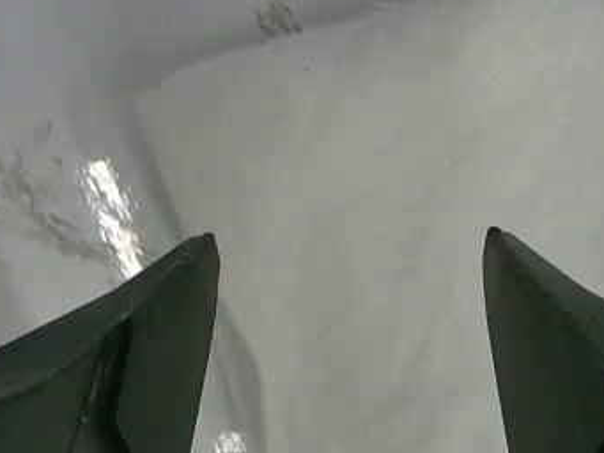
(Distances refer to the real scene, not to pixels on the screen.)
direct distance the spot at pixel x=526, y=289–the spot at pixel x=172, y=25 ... 16.4 centimetres.
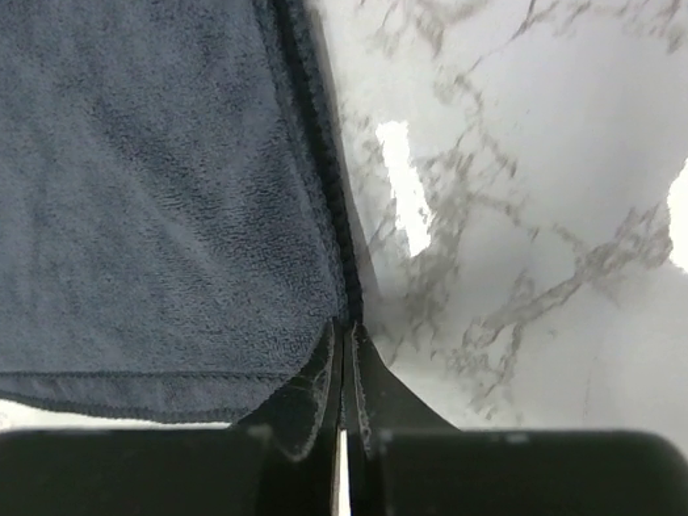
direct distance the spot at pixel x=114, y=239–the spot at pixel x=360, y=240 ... 9.5 centimetres.
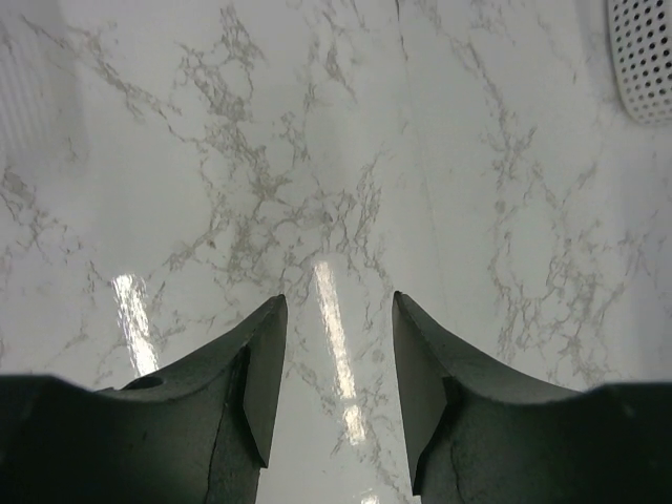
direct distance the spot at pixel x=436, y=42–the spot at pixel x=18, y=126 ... 35.1 centimetres.
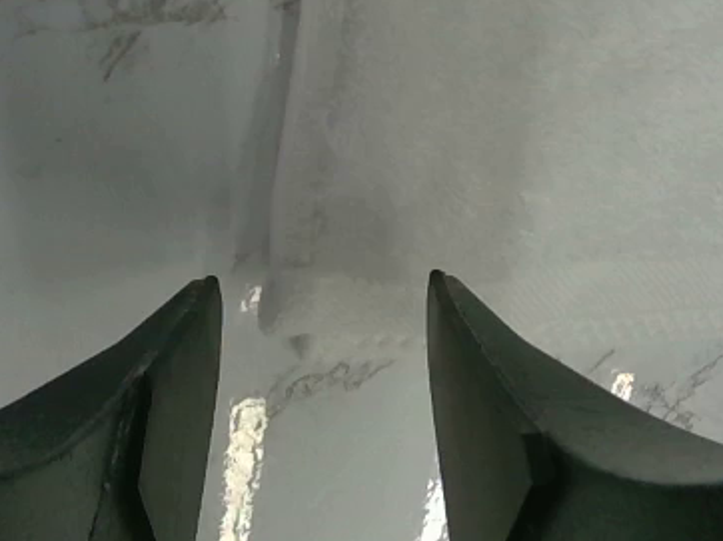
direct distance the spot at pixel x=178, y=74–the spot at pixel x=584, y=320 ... 12.4 centimetres.
